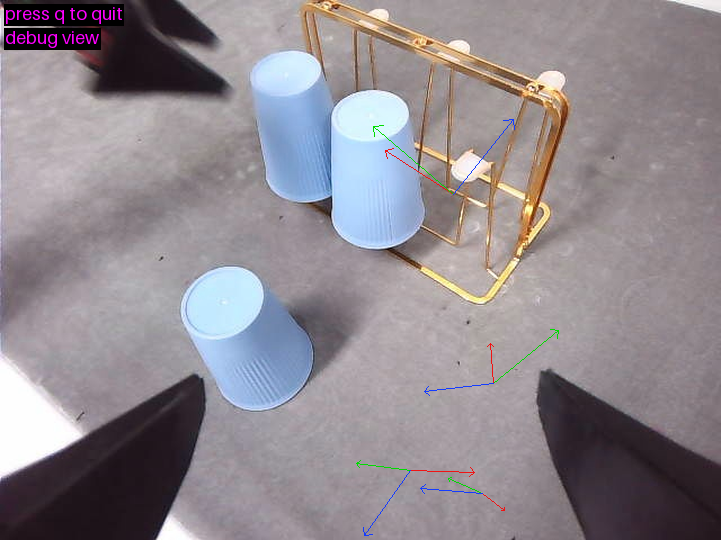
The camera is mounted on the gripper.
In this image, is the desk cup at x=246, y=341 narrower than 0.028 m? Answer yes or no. no
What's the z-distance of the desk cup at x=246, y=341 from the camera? around 0.337 m
